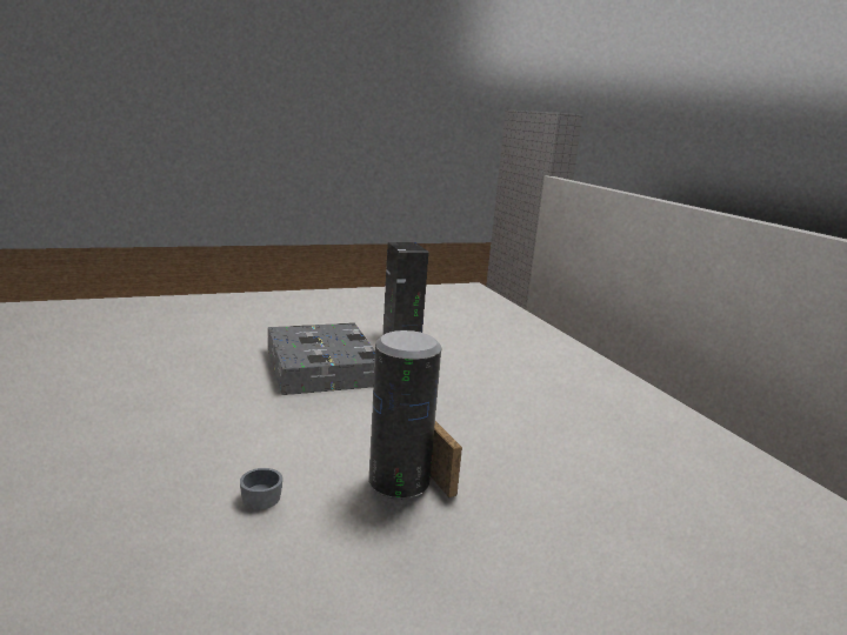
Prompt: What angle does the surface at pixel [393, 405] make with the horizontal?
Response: 90°.

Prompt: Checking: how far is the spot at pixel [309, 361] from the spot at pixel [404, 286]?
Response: 17.2 cm.

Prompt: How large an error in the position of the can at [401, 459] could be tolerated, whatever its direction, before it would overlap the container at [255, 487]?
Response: 7.2 cm.

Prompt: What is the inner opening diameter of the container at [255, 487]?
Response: 2.8 cm.

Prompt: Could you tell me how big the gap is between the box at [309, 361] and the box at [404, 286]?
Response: 4.4 cm.

